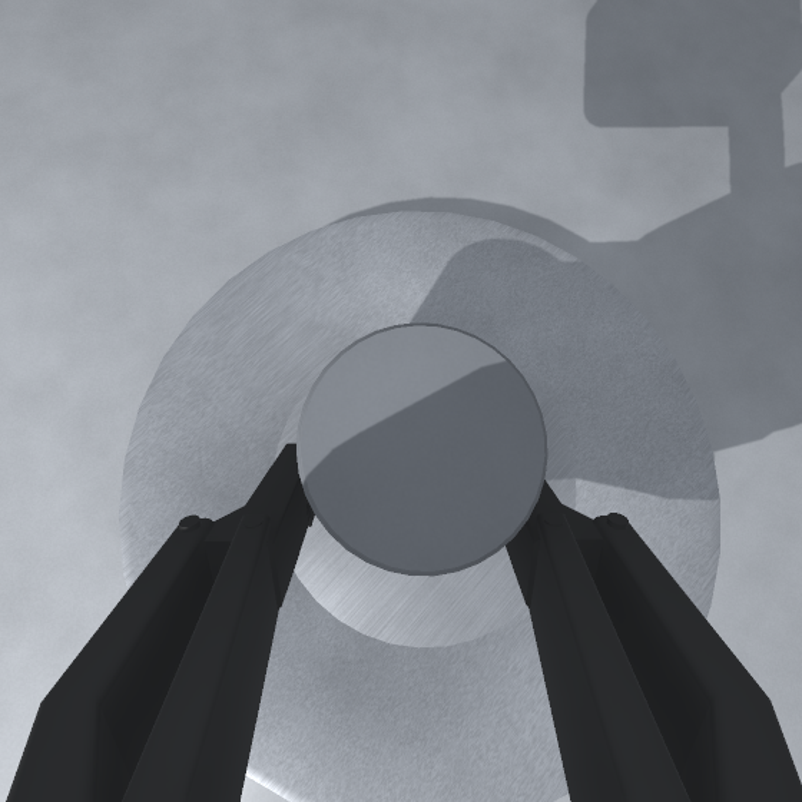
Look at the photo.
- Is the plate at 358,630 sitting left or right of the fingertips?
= left
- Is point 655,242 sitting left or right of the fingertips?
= right
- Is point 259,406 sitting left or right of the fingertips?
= left
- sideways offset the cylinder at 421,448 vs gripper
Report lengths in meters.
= 0.004 to the right
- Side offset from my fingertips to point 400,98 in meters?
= 0.001 to the left
